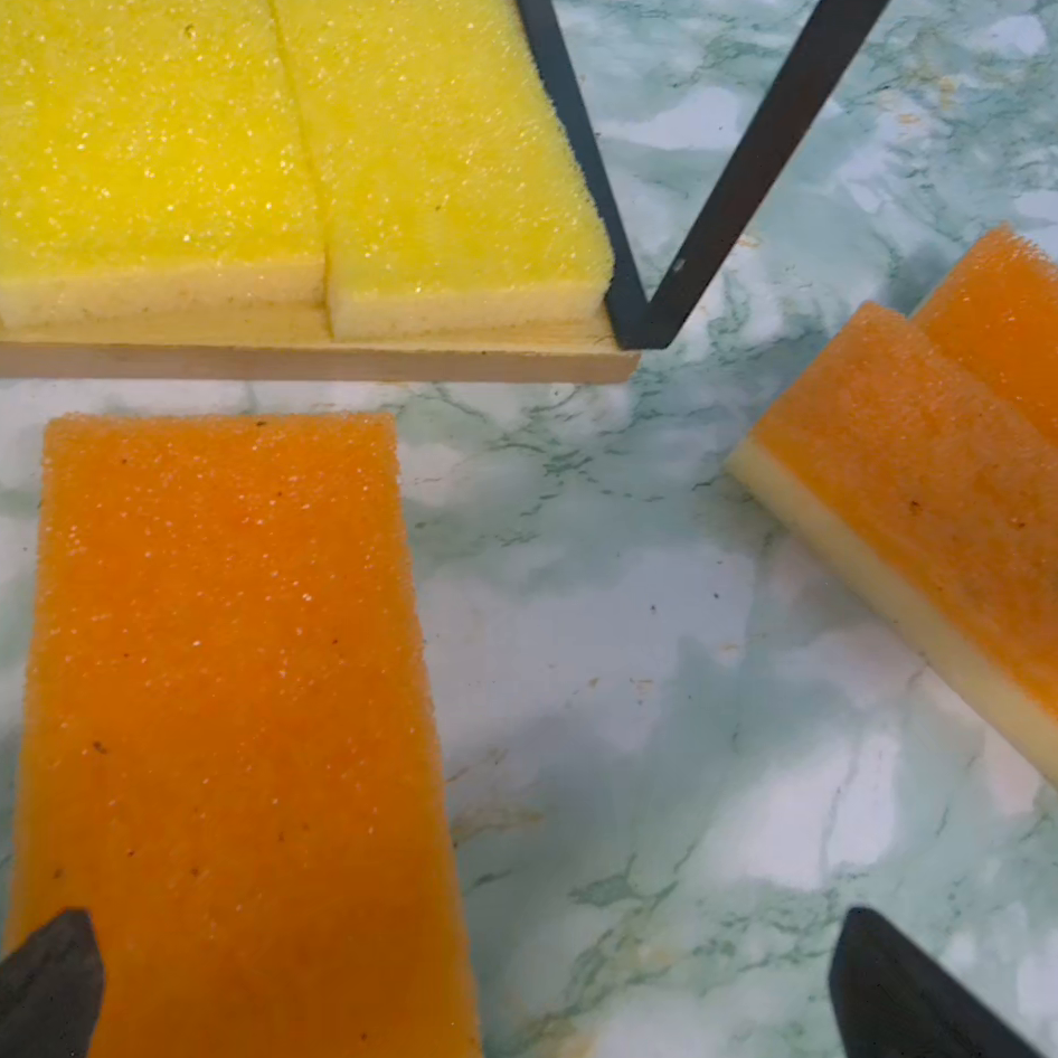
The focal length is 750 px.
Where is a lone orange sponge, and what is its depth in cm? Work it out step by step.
Position in the image: (234, 766)
Opposite edges: (16, 810), (438, 750)
Span in the image = √((438 - 16)² + (810 - 750)²) = 426 px
Real span ≈ 6.8 cm
Depth = focal length × real span / span in the image = 750 × 6.8 / 426 = 12.0 cm
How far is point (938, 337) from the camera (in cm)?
21.5
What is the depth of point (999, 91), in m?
0.33
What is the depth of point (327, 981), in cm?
11.8
